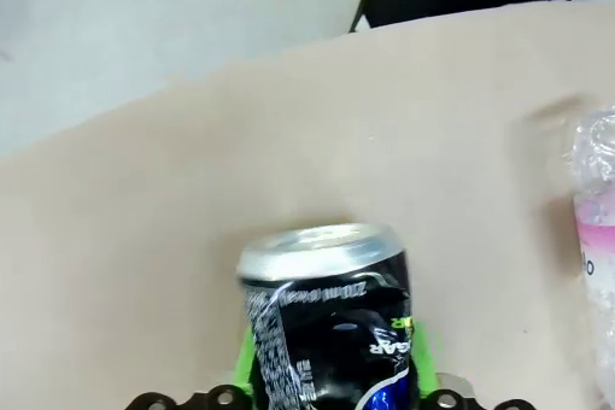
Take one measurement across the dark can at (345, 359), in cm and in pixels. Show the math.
True span ≈ 4.1 cm
Opposite edges: (262, 371), (409, 351)
Span in the image = √((409 − 262)² + (371 − 351)²) = 148 px
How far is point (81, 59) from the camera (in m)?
0.895
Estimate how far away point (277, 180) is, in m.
0.155
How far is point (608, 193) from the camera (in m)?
0.131
